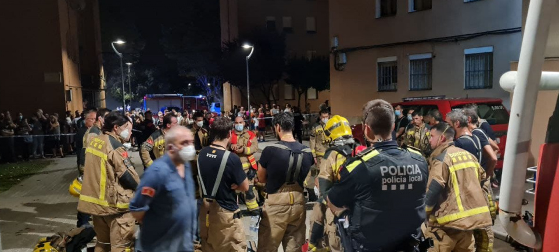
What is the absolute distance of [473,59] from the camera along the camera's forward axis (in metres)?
15.4

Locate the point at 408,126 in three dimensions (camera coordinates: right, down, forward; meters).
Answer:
(3.04, 0.02, 9.35)

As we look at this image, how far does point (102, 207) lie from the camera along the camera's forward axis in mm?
4644

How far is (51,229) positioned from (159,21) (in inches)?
2270

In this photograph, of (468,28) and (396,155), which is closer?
(396,155)

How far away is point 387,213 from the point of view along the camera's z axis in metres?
2.87

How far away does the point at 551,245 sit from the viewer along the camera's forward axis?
1532 millimetres

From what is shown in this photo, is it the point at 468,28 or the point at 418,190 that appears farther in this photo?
the point at 468,28

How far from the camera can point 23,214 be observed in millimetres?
8465

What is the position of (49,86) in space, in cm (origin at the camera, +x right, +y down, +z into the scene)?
(-1138, -194, 1990)

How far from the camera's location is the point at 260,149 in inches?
688

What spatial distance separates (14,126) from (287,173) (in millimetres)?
15529

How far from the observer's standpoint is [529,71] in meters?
1.48

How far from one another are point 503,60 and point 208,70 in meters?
38.9

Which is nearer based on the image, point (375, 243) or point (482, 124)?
point (375, 243)

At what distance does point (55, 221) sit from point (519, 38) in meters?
14.9

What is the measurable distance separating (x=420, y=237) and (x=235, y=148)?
4.88 m

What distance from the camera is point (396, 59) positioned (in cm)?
1777

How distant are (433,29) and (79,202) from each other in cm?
1539

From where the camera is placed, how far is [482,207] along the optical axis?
3.95m

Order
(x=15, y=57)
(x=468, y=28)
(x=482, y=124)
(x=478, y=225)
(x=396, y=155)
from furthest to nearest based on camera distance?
(x=15, y=57) → (x=468, y=28) → (x=482, y=124) → (x=478, y=225) → (x=396, y=155)

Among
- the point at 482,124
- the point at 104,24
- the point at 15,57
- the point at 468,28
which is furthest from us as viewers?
the point at 104,24

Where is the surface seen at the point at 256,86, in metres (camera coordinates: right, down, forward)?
(-2.03, -3.54, 35.50)
